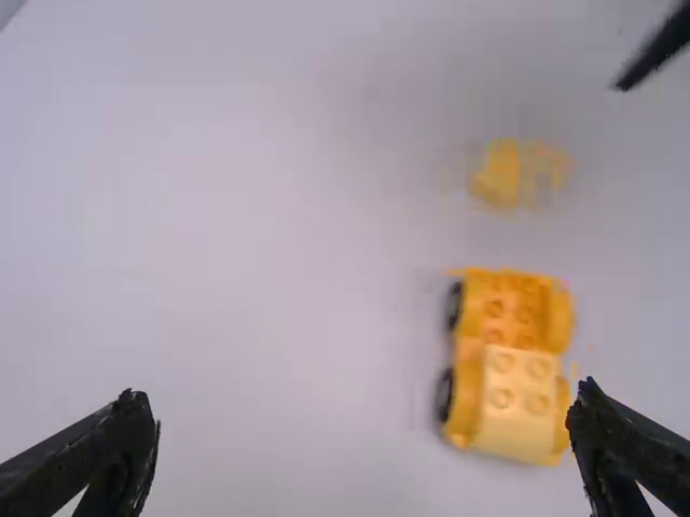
Q1. Guess how far the surface at (x=53, y=71) is from the lens. Roughly is fine.
A1. 316mm

Q2. Guess how far the surface at (x=368, y=46) is from the lens. Roughly is fine.
A2. 322mm

Q3. Guess how far the surface at (x=430, y=438) is from the lens. Roughly is fine.
A3. 218mm

